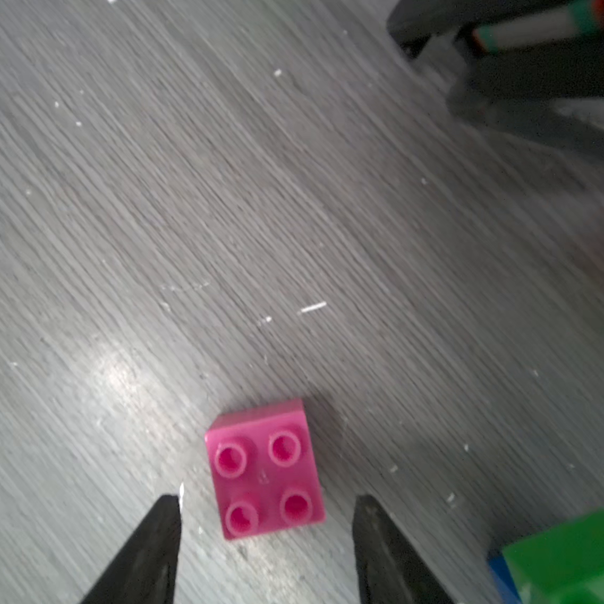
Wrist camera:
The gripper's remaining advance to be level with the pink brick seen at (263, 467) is 0.01 m.
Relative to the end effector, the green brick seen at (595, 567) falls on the right.
